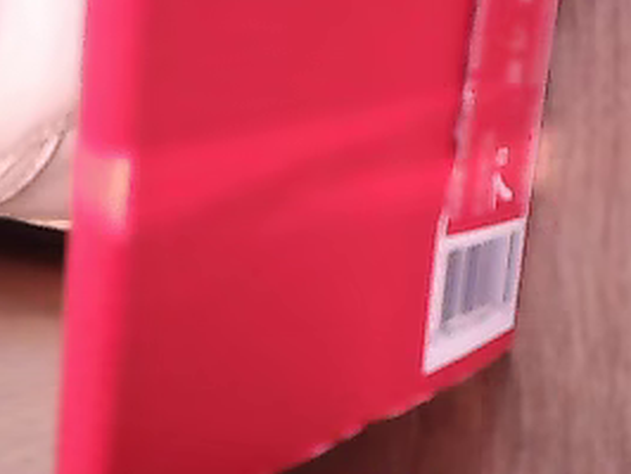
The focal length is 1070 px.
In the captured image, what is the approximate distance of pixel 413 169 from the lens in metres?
0.133

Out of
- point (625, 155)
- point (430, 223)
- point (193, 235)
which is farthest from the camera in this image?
point (625, 155)

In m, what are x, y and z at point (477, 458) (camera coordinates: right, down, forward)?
(0.030, 0.041, 0.196)

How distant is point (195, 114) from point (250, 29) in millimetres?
10

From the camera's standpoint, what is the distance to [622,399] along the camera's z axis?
0.595 ft

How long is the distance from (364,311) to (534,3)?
6.2 cm

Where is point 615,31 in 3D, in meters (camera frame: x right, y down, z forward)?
(0.050, -0.034, 0.178)

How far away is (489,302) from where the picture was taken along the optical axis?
0.170 m

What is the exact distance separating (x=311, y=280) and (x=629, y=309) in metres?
0.085

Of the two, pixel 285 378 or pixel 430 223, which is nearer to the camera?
pixel 285 378

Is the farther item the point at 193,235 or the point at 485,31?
the point at 485,31

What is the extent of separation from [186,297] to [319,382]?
30mm

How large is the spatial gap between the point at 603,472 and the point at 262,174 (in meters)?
0.109

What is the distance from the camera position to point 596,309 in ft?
0.600

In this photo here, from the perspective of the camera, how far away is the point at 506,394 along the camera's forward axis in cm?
19.2

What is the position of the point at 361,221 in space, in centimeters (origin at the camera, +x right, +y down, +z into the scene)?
(0.5, -0.2, 12.3)

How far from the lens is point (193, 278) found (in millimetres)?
96

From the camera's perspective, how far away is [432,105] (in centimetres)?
13.5

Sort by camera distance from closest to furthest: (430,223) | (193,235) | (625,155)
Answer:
1. (193,235)
2. (430,223)
3. (625,155)

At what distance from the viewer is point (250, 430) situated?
109 millimetres

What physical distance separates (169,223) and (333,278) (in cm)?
3.2

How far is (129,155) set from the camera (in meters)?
0.086

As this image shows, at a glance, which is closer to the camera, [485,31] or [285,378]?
[285,378]
